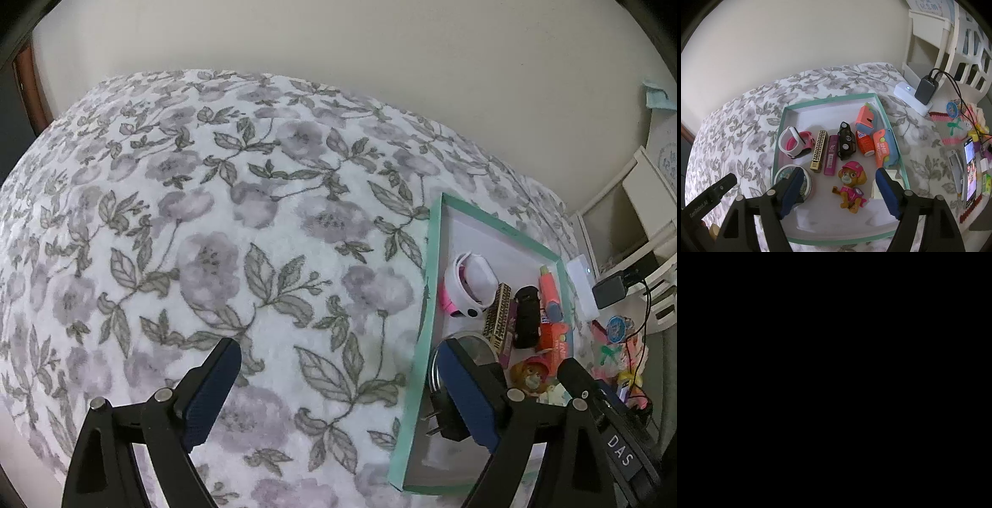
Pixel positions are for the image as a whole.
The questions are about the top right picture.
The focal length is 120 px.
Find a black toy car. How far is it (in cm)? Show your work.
Pixel: (846, 141)
Edges: (847, 122), (847, 159)
Span in pixels = 159 - 122 = 37 px
Actual span ≈ 6.9 cm
Depth = focal length * actual span / span in pixels = 120 * 6.9 / 37 = 22.4 cm
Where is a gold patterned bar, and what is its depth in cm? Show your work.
Pixel: (819, 151)
Edges: (814, 172), (824, 130)
Span in pixels = sqrt((824 - 814)^2 + (172 - 130)^2) = 43 px
Actual span ≈ 8.3 cm
Depth = focal length * actual span / span in pixels = 120 * 8.3 / 43 = 23.2 cm
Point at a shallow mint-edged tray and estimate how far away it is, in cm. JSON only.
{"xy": [828, 100], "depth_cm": 28.0}
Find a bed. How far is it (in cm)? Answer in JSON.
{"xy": [739, 124], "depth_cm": 31.8}
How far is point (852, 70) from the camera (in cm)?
38.4
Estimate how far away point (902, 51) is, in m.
0.366
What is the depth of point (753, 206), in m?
0.055
